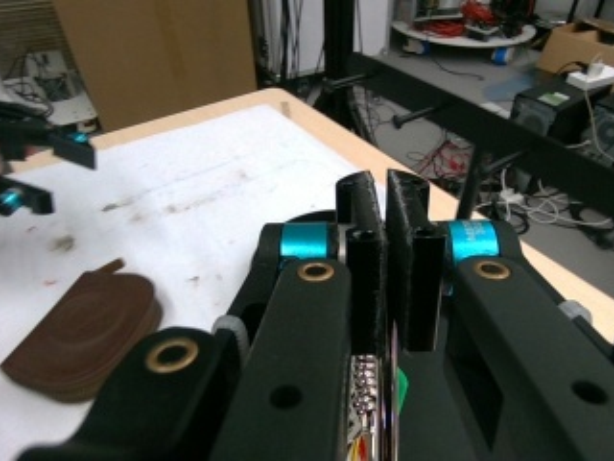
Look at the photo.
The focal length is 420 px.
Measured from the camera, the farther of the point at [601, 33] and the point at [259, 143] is the point at [601, 33].
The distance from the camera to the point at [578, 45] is 2.04 m.
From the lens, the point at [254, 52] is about 2.07 m away.
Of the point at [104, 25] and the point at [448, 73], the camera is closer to the point at [104, 25].
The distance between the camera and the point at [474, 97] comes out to 2.14 m.
